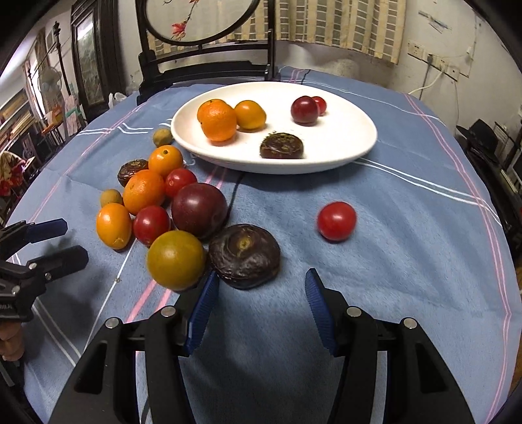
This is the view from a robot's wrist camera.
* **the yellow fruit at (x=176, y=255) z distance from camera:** 4.1 inches
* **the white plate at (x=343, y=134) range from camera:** 8.9 inches
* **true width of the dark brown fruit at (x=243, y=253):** 1.6 inches
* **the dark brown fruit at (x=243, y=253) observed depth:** 4.5 inches
